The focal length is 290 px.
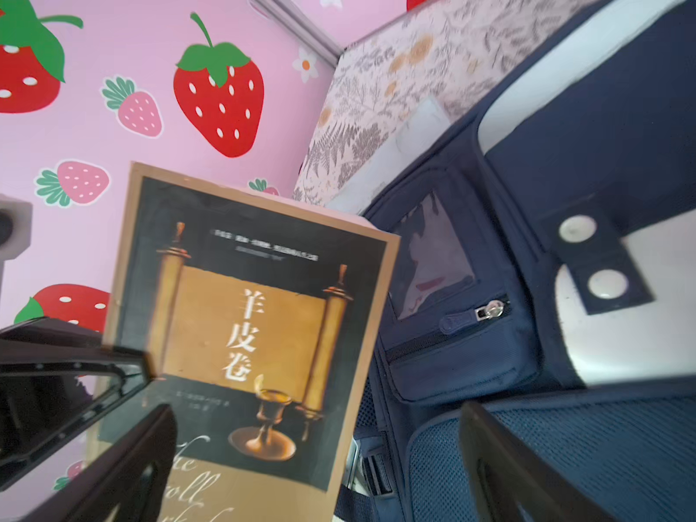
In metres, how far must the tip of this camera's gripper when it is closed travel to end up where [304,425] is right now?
0.051

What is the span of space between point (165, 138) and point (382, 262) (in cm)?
53.6

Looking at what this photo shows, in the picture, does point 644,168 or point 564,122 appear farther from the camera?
point 564,122

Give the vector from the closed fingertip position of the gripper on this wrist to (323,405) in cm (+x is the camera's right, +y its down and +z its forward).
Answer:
(-0.1, 1.5, 4.4)

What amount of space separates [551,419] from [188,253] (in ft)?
0.612

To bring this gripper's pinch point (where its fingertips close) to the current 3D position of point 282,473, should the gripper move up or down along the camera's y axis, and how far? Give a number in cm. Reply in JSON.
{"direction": "down", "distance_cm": 4.7}

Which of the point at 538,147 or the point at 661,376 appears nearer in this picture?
the point at 661,376

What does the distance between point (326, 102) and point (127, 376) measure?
573 millimetres

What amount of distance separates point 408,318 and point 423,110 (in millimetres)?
223

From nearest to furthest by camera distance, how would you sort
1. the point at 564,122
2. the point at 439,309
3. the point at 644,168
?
the point at 644,168, the point at 564,122, the point at 439,309

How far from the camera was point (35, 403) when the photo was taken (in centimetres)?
11.4

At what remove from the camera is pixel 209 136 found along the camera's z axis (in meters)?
0.532

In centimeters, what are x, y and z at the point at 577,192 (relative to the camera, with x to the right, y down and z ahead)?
(12.7, -3.6, 17.8)

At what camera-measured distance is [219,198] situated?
12.1cm

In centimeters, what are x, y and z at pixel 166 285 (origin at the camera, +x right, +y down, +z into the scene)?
(-8.1, 1.0, 12.3)

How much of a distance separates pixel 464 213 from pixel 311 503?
0.199 meters

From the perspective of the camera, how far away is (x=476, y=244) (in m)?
0.219

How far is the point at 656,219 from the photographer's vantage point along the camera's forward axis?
15.4 cm

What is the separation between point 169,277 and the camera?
0.402 ft

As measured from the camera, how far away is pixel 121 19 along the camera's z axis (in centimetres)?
42.0

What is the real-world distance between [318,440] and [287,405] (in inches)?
0.89

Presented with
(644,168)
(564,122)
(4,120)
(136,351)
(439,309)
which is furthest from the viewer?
(4,120)

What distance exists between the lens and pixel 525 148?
0.202m

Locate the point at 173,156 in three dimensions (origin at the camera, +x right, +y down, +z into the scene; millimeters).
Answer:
(-322, -180, 505)

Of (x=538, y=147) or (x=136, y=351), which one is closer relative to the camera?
(x=136, y=351)

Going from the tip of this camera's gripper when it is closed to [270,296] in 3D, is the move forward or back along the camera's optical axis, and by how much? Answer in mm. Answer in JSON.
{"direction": "forward", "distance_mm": 35}

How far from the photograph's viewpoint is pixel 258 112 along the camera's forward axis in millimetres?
576
